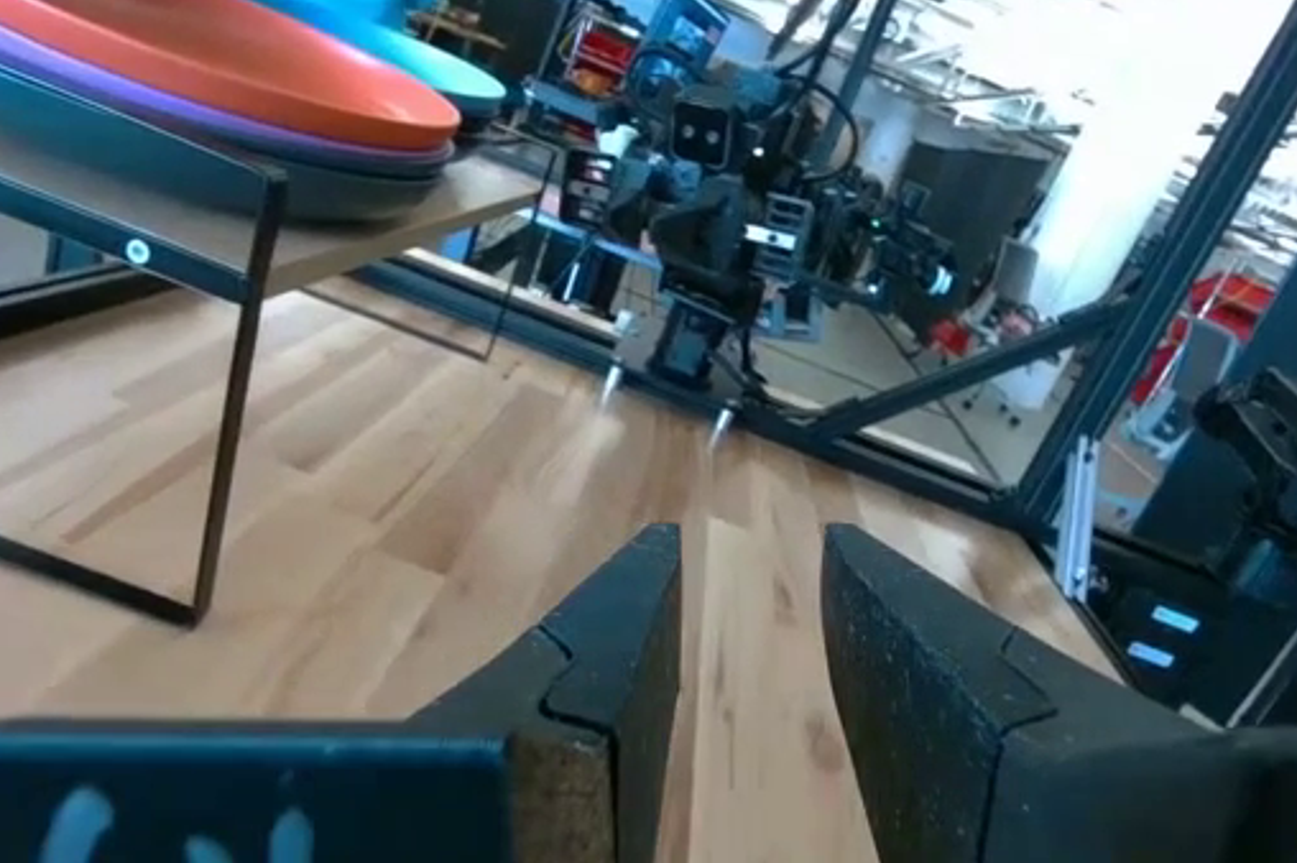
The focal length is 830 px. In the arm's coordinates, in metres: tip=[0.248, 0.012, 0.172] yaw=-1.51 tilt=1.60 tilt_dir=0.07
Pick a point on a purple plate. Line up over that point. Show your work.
Purple plate: pixel (246, 126)
Where the gripper would land: below the picture
Error right in the picture ~ -0.183 m
Error up in the picture ~ 0.225 m
Picture right, in the arm's axes = (cos(yaw), sin(yaw)) = (cos(-1.51), sin(-1.51)) = (0.061, -0.998)
Picture up, in the arm's axes = (-sin(yaw), cos(yaw)) = (0.998, 0.061)
Move = error right * picture right + error up * picture up = -0.183 * (0.061, -0.998) + 0.225 * (0.998, 0.061) = (0.213, 0.196) m
New position = tip + move = (0.248, 0.012) + (0.213, 0.196) = (0.461, 0.208) m
Length of the move = sqrt(0.213**2 + 0.196**2) = 0.289 m
Lined up before the move (within 0.02 m)? 0.289 >= 0.02, so no
